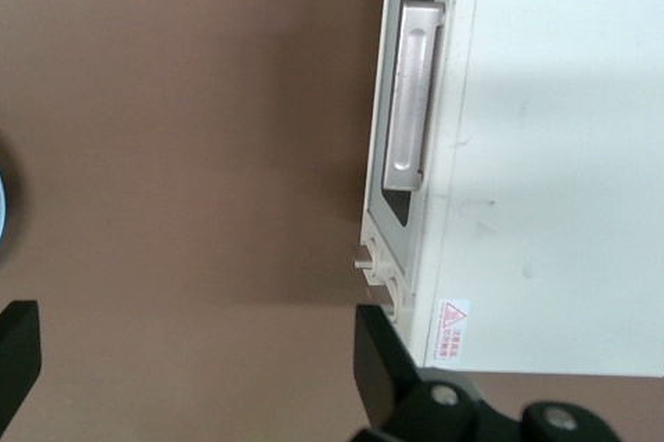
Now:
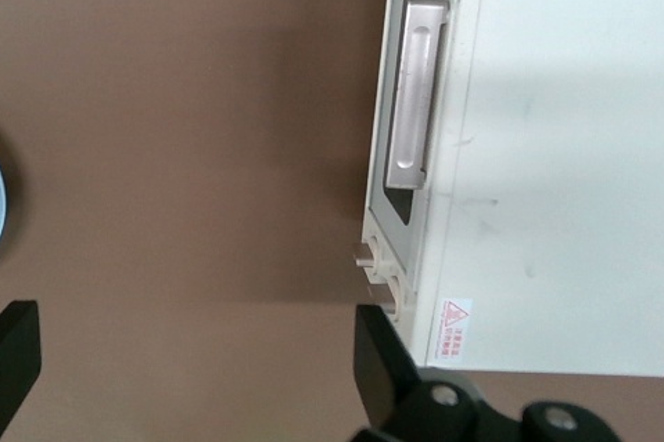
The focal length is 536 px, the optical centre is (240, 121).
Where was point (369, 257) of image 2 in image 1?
[368, 258]
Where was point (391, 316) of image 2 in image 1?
[390, 317]
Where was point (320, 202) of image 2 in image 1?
[319, 205]
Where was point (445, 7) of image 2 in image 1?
[441, 9]
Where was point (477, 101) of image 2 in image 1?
[473, 103]
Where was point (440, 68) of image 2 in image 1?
[436, 70]
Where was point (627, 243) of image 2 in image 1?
[624, 243]
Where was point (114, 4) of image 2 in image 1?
[112, 8]
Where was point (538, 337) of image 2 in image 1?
[536, 338]
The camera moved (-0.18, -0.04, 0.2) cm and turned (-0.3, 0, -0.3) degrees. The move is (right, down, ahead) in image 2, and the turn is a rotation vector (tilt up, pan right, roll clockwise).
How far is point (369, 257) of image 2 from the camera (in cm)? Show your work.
Match in image 1: (368, 258)
Lens distortion: small
Corrected for the turn = (368, 258) rotated by (0.3, 0, 0.3) degrees = (367, 256)
Disparity in x = 367 - 369 = -2 px, too small to triangulate
Depth by eye ≈ 51.1 cm
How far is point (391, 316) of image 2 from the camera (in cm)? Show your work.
Match in image 1: (390, 317)
Lens distortion: small
Corrected for the turn = (390, 317) rotated by (0.3, 0, 0.3) degrees = (389, 315)
Disparity in x = 389 - 391 = -2 px, too small to triangulate
Depth by eye ≈ 43.7 cm
